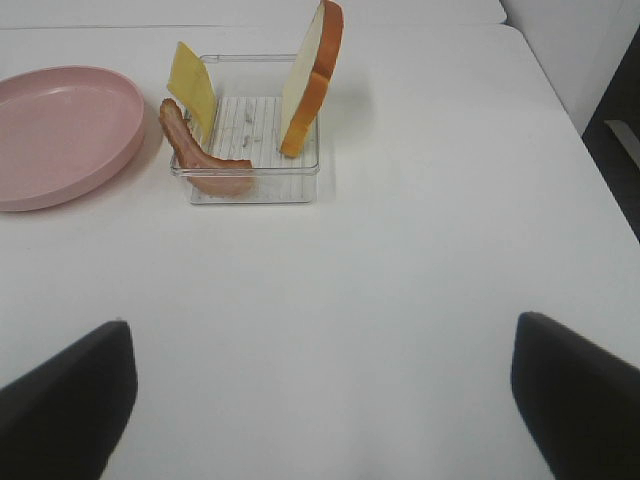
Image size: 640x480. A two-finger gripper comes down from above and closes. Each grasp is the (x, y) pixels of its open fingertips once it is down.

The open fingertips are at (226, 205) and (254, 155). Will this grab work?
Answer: Yes

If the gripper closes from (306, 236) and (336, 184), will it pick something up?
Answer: No

